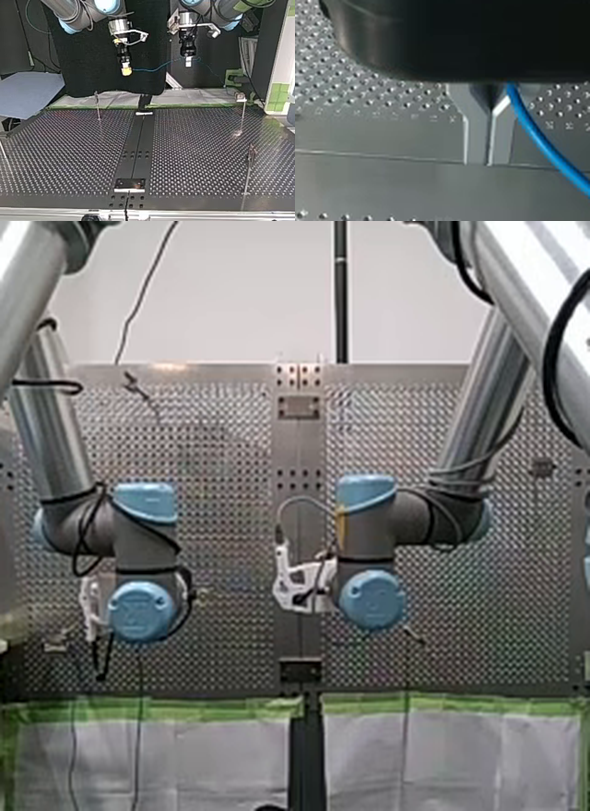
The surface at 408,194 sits 20.3 inches from the camera.
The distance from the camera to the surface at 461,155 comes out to 21.5 inches.
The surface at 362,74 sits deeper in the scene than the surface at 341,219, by 4.8 inches.
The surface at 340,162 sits 21.1 inches from the camera.
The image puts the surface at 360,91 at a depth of 23.6 inches.
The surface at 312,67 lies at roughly 24.6 inches from the camera.
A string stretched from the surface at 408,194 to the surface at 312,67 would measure 7.9 inches.
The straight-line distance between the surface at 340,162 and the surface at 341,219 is 2.5 inches.
